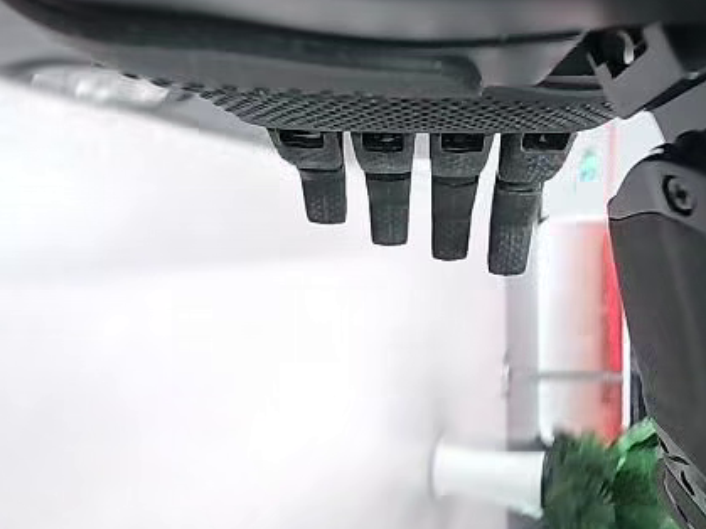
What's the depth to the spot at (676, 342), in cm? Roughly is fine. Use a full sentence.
The spot at (676, 342) lies at roughly 8 cm from the camera.
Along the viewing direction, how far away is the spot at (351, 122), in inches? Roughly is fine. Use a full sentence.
The spot at (351, 122) has a depth from the camera of 4 in.
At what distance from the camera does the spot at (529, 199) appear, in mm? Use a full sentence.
The z-distance from the camera to the spot at (529, 199) is 145 mm.
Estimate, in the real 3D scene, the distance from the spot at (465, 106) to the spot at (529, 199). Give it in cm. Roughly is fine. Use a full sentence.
distance from the spot at (465, 106) to the spot at (529, 199) is roughly 7 cm
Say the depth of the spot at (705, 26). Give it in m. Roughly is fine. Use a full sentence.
Seen from the camera, the spot at (705, 26) lies at a depth of 0.05 m.
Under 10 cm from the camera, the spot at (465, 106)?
Yes.
